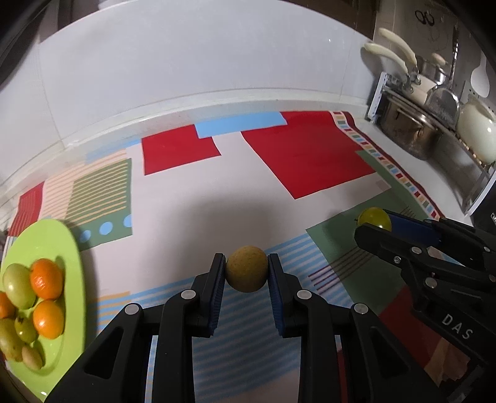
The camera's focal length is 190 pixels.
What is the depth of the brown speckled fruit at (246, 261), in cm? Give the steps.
Physical span ≈ 2.8 cm
Endpoints: (246, 245), (246, 292)
Apparent span = 292 - 245 = 47 px
Depth = focal length × physical span / apparent span = 190 × 2.8 / 47 = 11.3 cm
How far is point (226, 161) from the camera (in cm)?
23.8
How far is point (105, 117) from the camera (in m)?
0.208
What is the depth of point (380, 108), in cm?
37.8
